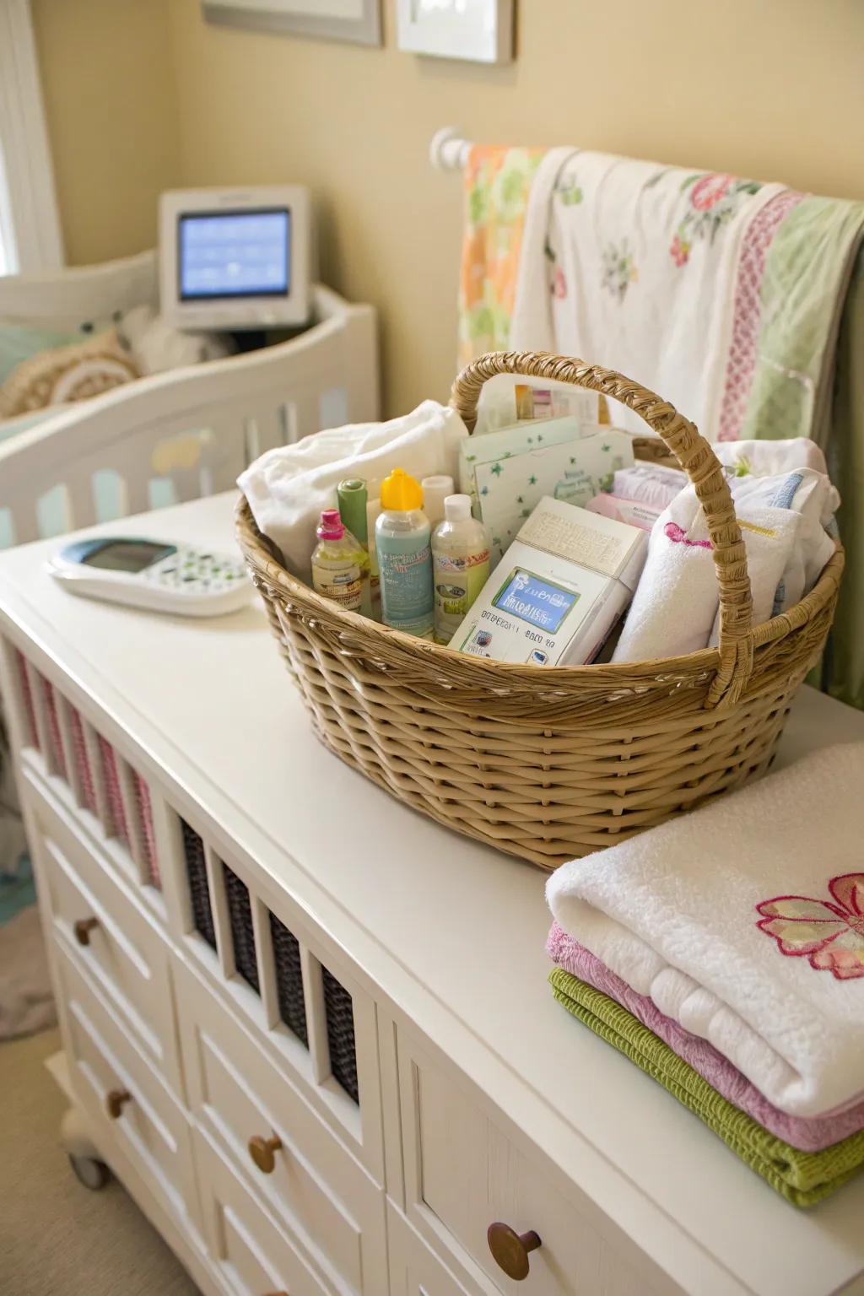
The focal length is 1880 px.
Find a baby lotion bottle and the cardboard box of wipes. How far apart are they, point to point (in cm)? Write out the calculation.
Baby lotion bottle: at (404, 556), depth ≈ 152.9 cm
Cardboard box of wipes: at (556, 589), depth ≈ 148.4 cm
Difference in the image plane ≈ 12.3 cm
Depth difference = 152.9 - 148.4 = 4.5 cm
Distance = √(difference in the image plane² + depth difference²) = √(12.3² + 4.5²) = 13.1 cm
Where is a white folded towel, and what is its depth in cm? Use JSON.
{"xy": [338, 457], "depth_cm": 165.1}
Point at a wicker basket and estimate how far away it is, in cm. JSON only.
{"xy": [564, 715], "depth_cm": 137.6}
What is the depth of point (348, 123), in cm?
239.6
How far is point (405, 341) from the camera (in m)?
2.449
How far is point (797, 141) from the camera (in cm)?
174.4
